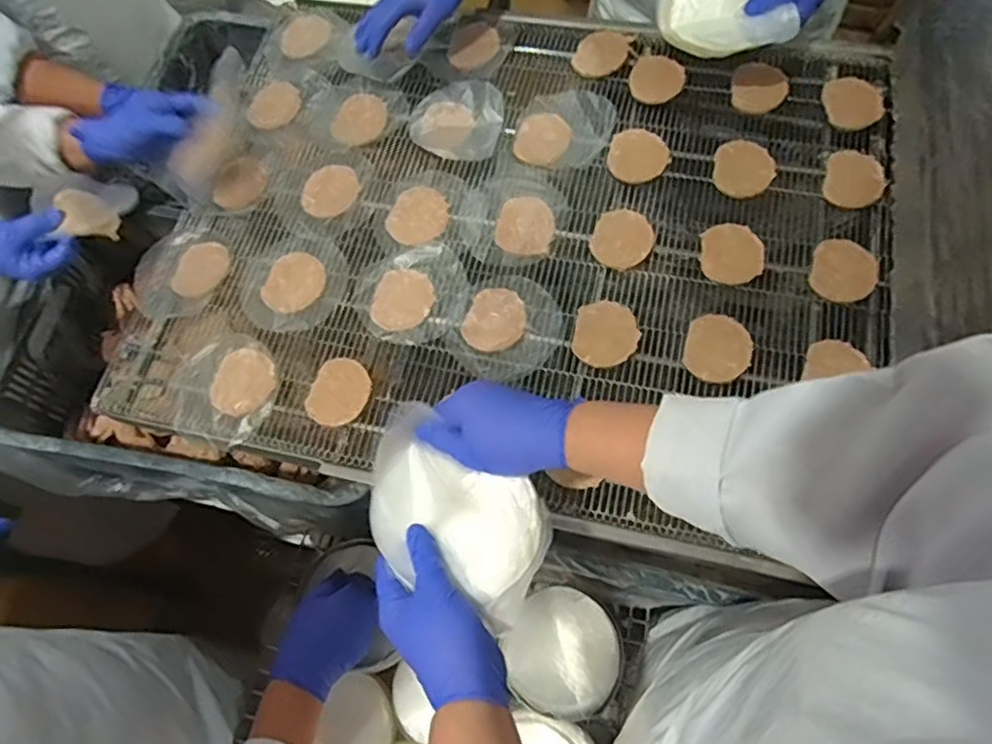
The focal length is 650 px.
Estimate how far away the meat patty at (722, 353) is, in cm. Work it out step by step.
Edges: (683, 348), (754, 348)
True size: about 7.0 cm
Size in the image = 754 - 683 = 71 px
Depth = focal length * true size / size in the image = 650 * 7.0 / 71 = 64.1 cm
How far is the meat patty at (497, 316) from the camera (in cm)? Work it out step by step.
Edges: (461, 323), (527, 323)
True size: about 6.8 cm
Size in the image = 527 - 461 = 66 px
Depth = focal length * true size / size in the image = 650 * 6.8 / 66 = 67.0 cm
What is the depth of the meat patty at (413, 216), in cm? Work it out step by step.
Edges: (385, 218), (450, 218)
True size: about 7.3 cm
Size in the image = 450 - 385 = 65 px
Depth = focal length * true size / size in the image = 650 * 7.3 / 65 = 73.0 cm
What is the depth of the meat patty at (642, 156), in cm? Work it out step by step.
Edges: (606, 157), (671, 157)
True size: about 7.3 cm
Size in the image = 671 - 606 = 65 px
Depth = focal length * true size / size in the image = 650 * 7.3 / 65 = 73.0 cm
